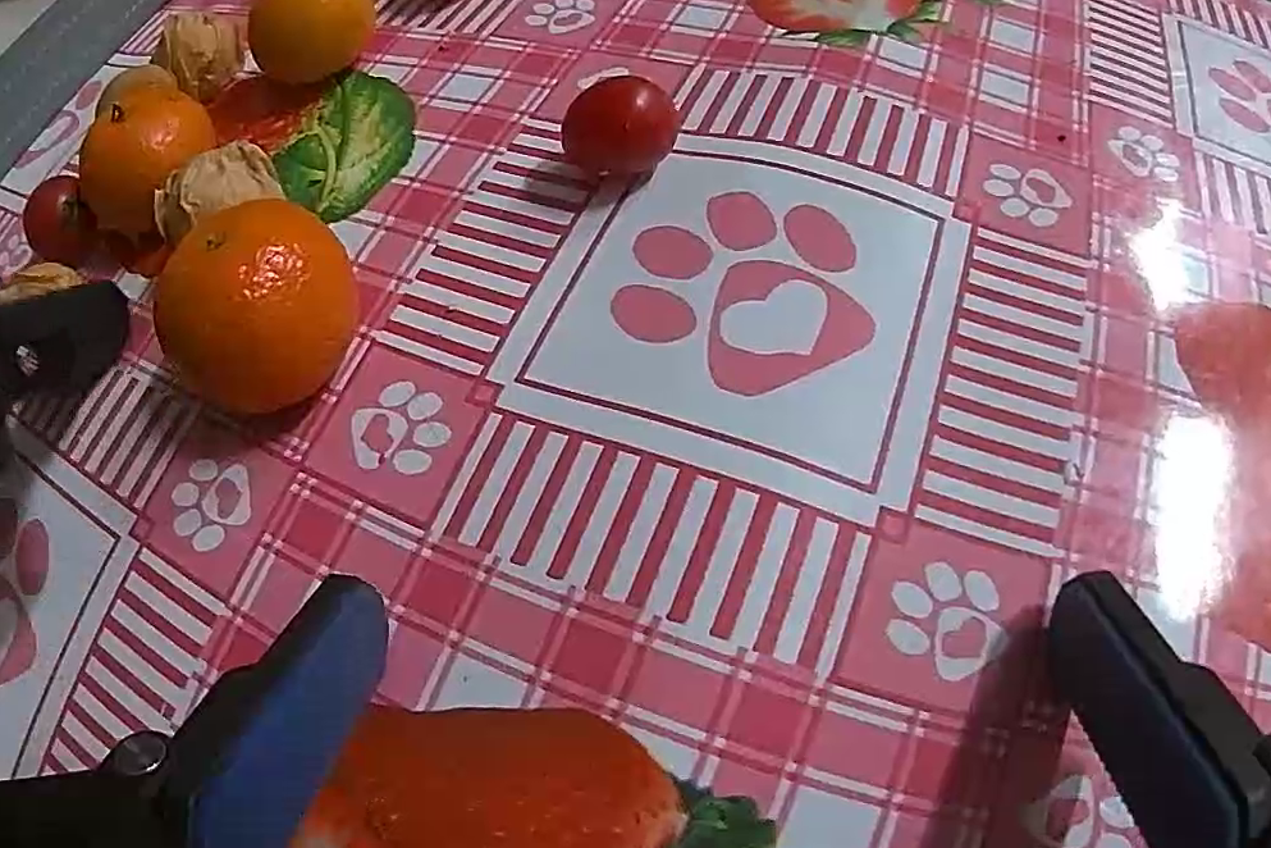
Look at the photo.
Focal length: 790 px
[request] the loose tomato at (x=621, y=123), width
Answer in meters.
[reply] 0.024 meters.
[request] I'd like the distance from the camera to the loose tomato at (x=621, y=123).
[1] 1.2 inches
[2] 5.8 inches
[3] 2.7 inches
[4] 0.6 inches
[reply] 2
